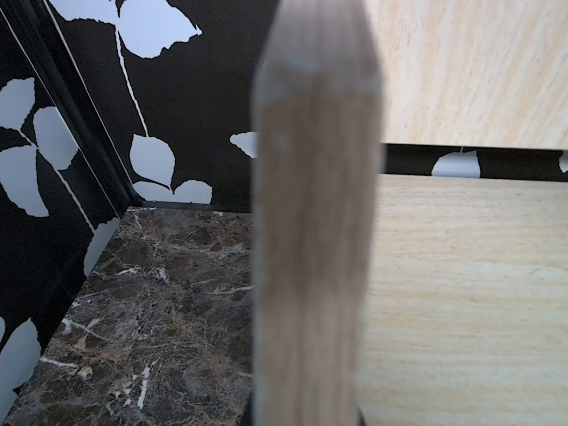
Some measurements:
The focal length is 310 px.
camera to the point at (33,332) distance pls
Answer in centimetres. 40.8
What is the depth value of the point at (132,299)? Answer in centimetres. 42.4
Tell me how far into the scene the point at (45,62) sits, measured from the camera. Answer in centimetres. 37.4
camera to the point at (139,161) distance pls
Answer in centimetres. 49.6
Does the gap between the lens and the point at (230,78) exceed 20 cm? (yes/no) Yes.
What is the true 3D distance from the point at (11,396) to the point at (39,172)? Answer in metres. 0.246
